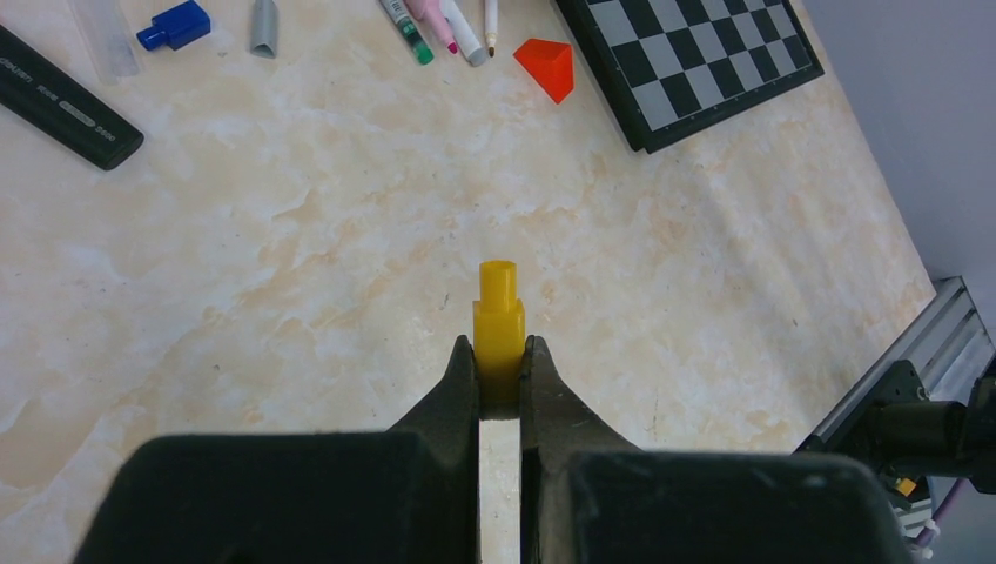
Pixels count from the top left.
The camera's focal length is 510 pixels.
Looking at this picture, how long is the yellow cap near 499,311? 3.7 cm
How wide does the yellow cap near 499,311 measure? 1.2 cm
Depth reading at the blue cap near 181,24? 25.0 cm
